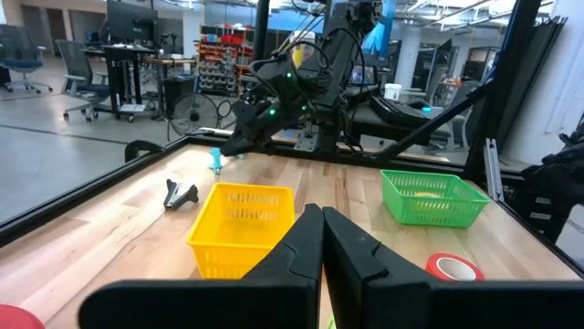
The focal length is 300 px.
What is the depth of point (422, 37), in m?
3.534
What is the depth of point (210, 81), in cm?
359.5
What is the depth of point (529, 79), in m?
3.211
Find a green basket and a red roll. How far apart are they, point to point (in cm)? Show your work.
Green basket: at (449, 209), depth ~ 49.1 cm
Red roll: at (449, 266), depth ~ 37.1 cm
Gap across the image ~ 8.3 cm
Depth gap = 49.1 - 37.1 = 12.0 cm
Total distance = sqrt(gap across the image**2 + depth gap**2) = sqrt(8.3**2 + 12.0**2) = 14.6 cm
